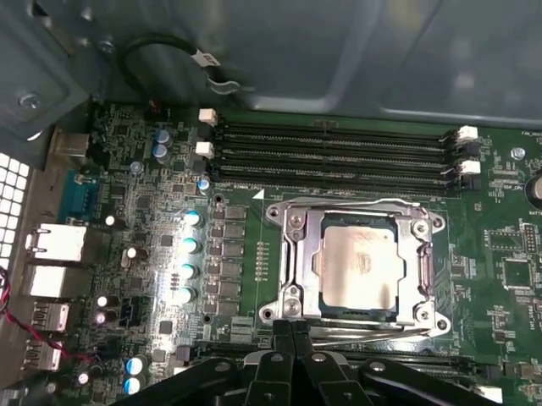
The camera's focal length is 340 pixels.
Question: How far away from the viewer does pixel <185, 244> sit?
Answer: About 0.179 meters.

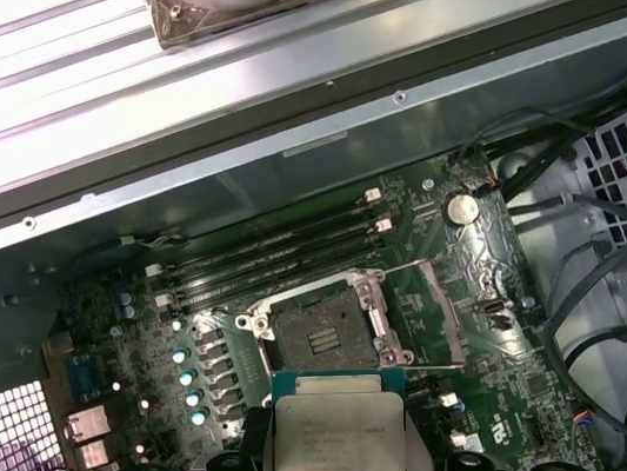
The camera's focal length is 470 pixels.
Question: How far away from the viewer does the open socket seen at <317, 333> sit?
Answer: About 0.300 meters.

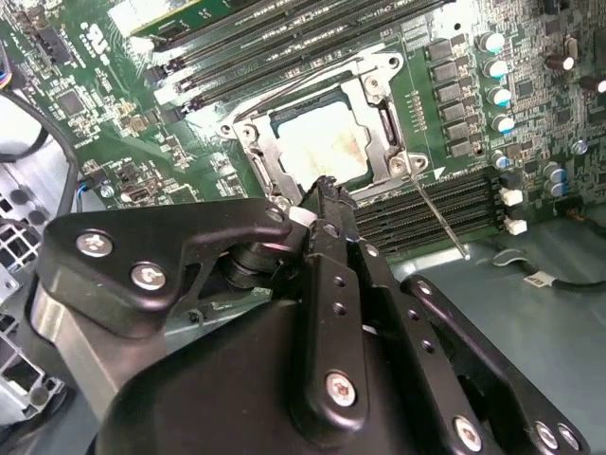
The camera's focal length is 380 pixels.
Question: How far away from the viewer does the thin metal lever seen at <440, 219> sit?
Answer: About 0.223 meters.

